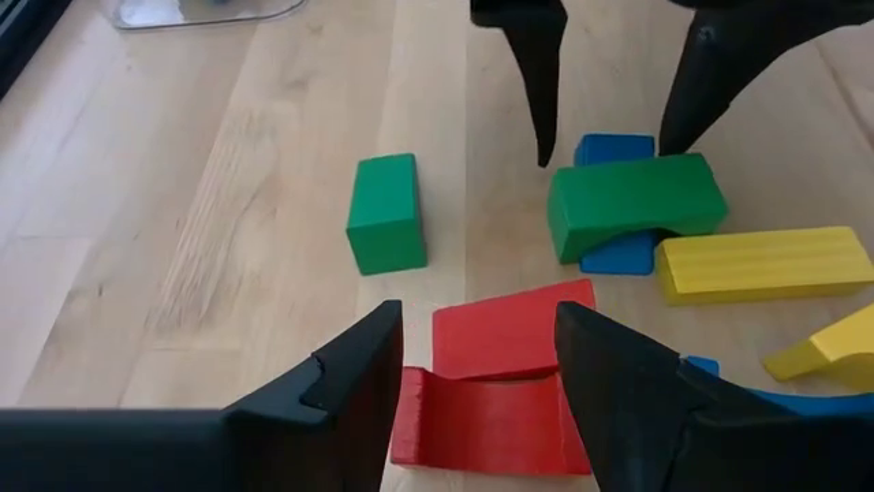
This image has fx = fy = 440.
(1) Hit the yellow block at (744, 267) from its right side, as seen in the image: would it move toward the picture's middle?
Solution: yes
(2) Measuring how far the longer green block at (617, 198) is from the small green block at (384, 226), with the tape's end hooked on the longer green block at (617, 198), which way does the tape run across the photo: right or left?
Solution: left
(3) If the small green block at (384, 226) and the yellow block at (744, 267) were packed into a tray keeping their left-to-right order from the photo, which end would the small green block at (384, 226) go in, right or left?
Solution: left
